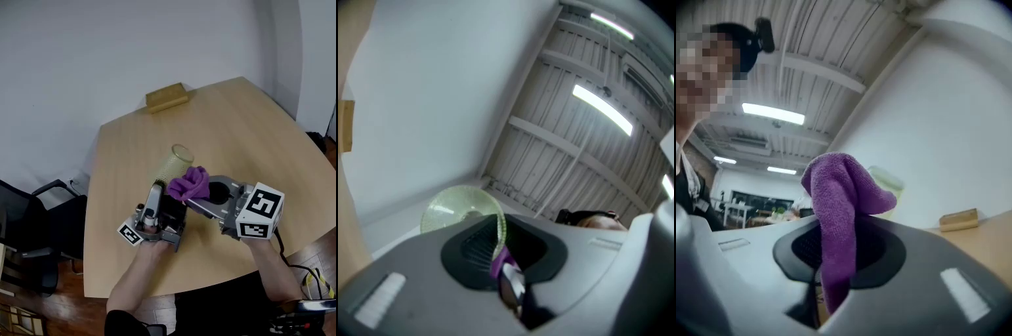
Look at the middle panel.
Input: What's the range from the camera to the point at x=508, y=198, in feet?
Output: 6.7 feet.
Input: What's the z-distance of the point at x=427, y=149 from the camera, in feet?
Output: 2.2 feet.
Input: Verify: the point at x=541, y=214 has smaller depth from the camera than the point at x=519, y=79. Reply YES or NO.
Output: NO.
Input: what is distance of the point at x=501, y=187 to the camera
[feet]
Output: 7.0 feet.
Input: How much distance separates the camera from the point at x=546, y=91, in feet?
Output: 5.1 feet.
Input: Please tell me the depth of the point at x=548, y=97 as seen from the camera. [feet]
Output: 5.2 feet.
